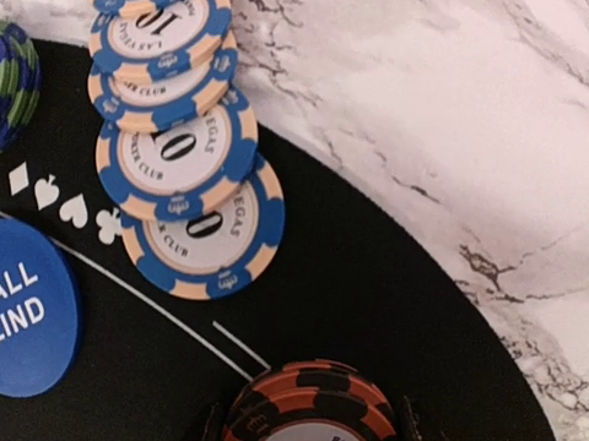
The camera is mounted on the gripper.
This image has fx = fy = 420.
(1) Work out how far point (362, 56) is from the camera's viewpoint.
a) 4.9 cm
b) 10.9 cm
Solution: b)
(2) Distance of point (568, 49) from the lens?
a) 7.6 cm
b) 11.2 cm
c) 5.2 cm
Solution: b)
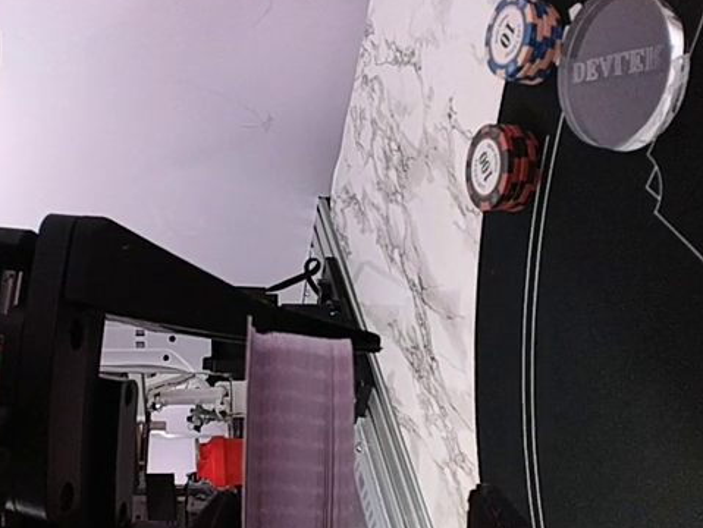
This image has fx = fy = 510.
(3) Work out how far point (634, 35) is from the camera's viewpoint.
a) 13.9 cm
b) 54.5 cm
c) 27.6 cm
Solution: a)
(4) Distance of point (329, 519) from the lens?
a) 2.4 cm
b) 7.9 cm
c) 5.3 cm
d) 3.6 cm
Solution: b)
